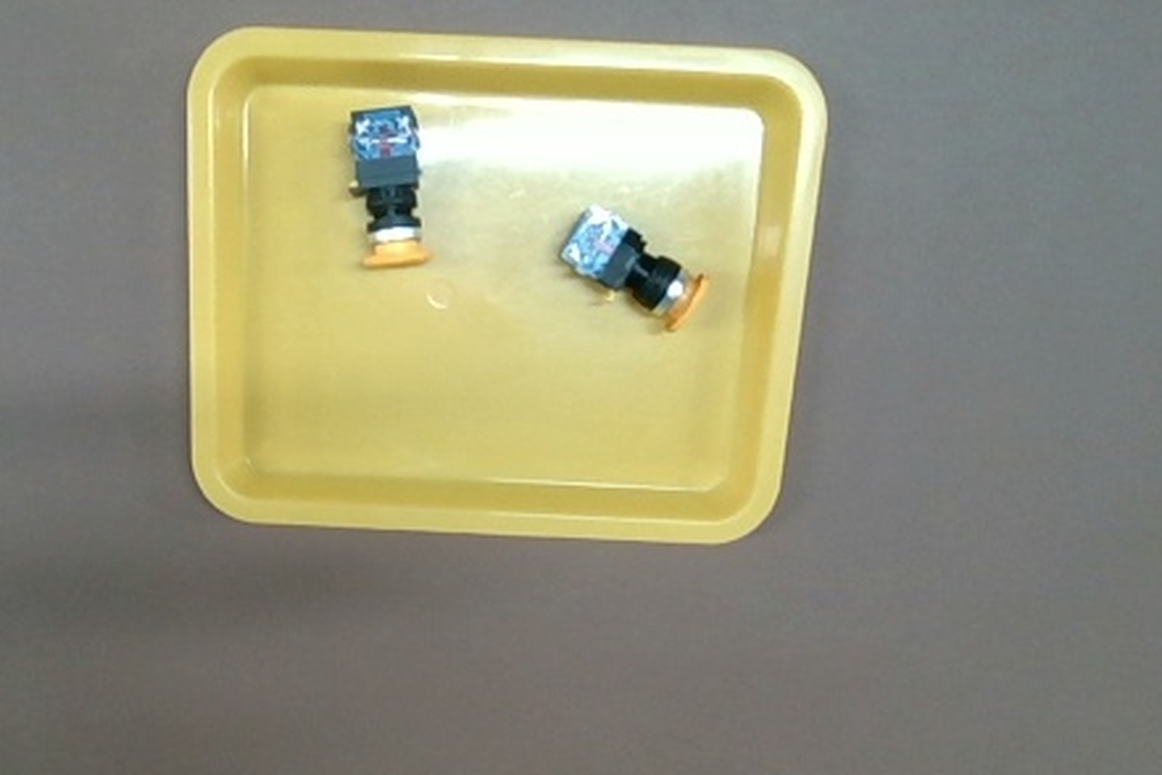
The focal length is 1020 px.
Tell me how wide the yellow tray is. Give it in centimeters.
=> approximately 32.9 cm
how far away is the yellow tray from the camera in this shot
Give it in centimeters.
=> approximately 58.9 cm
